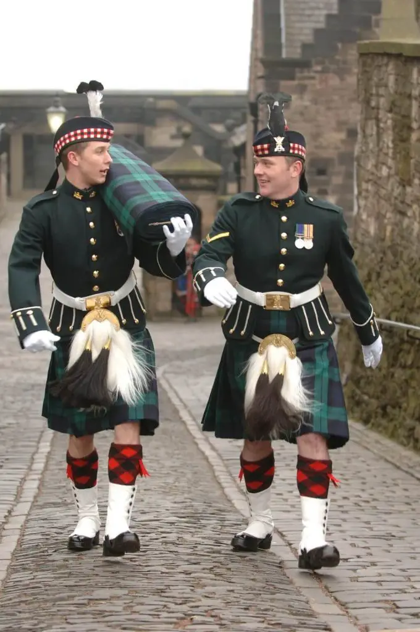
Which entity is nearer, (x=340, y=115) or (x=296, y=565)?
(x=296, y=565)

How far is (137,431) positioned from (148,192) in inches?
44.3

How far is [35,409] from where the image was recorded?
49.6ft

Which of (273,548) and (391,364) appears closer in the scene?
(273,548)

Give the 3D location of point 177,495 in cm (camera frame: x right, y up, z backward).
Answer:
(-20, -113, -923)

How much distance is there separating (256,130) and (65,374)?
29041 millimetres

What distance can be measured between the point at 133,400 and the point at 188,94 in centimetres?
6341

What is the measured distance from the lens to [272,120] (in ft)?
22.9

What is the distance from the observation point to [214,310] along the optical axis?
103ft

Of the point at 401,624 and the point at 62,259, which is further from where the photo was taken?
the point at 62,259

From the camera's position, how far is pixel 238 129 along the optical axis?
188 feet

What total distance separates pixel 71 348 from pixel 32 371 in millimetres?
12906

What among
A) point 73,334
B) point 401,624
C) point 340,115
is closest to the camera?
point 401,624

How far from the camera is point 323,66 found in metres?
31.5

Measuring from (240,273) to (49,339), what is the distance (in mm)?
1009

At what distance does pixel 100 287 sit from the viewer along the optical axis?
22.8ft

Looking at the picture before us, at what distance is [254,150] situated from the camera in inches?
275

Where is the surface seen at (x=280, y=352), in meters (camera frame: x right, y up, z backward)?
(0.33, -0.17, -6.87)

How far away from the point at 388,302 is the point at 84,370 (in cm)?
623

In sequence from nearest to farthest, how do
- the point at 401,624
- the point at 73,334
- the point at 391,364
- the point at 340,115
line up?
the point at 401,624, the point at 73,334, the point at 391,364, the point at 340,115

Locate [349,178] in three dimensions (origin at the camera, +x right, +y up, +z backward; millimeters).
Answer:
(2997, 2957, -31688)

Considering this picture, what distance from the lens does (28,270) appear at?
688 cm

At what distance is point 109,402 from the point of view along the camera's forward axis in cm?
679
